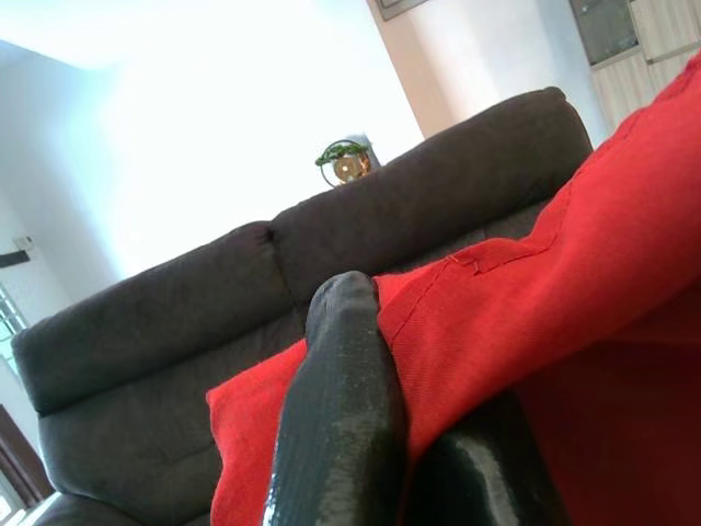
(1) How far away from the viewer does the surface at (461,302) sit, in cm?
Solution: 6.2 centimetres
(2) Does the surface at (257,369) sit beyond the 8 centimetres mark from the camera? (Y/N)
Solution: Y
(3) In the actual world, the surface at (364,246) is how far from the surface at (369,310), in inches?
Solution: 32.5 inches
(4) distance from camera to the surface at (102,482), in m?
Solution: 0.924 metres
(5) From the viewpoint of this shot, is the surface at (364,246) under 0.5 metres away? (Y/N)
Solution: N
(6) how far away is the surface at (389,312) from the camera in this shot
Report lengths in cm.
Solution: 6.5 centimetres
